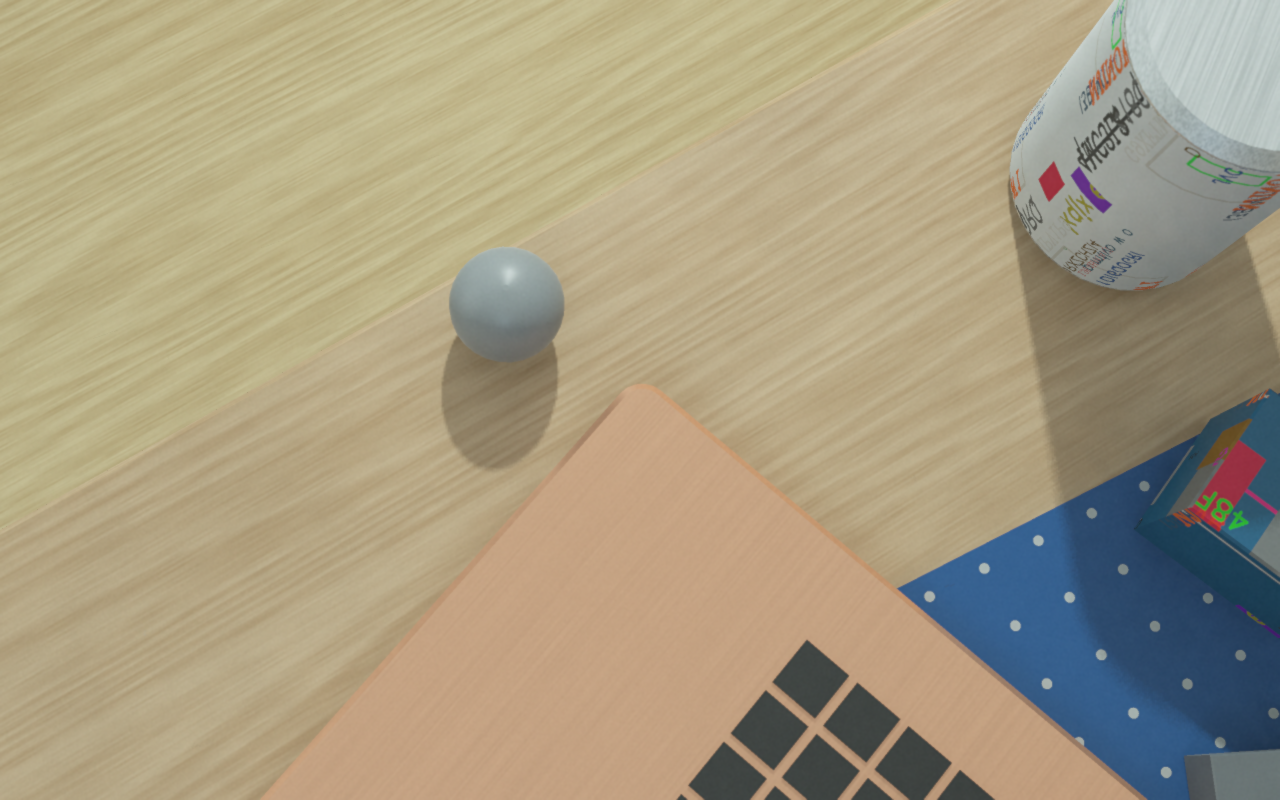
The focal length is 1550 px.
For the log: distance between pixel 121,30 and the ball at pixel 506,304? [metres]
Approximately 0.996 m.
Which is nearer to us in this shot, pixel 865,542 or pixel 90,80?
Pixel 865,542.
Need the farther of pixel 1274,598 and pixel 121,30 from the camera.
Pixel 121,30.
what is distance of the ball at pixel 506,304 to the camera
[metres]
Approximately 0.448 m.
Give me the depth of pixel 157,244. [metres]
Approximately 1.273 m.
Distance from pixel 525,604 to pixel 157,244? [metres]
Approximately 0.920 m.
